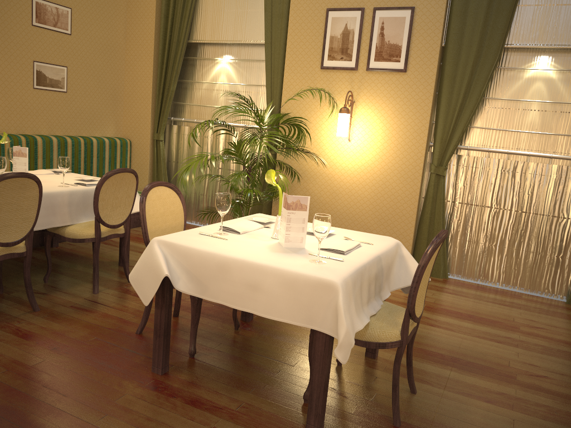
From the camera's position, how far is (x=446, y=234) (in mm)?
2340

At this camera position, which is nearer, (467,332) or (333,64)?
(467,332)

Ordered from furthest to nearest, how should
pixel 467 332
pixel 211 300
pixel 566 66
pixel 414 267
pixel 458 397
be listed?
pixel 566 66 → pixel 467 332 → pixel 414 267 → pixel 458 397 → pixel 211 300

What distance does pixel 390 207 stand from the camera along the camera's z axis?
515 cm

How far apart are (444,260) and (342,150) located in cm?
155

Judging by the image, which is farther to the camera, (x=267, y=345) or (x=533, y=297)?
(x=533, y=297)

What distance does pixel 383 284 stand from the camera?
2.70 metres

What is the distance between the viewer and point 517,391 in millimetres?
2843

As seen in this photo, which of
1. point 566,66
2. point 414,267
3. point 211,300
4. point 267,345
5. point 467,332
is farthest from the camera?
point 566,66

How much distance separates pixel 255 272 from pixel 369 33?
3626 millimetres

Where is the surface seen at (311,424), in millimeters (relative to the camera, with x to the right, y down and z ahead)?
(119, 967, 2273)

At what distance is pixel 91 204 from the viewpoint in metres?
3.92

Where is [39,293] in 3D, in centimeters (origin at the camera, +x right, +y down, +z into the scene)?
(-181, 58, 364)

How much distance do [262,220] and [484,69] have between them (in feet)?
9.42

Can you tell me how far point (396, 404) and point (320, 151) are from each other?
135 inches

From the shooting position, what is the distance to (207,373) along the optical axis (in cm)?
271

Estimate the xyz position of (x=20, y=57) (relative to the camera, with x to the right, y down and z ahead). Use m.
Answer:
(-2.78, -1.65, 5.18)

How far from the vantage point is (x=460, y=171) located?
16.3 feet

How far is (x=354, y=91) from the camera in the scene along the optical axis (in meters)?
5.17

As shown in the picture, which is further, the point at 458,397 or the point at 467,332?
the point at 467,332

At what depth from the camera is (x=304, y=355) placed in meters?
3.04

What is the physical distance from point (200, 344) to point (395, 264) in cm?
129

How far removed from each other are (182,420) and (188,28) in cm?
503
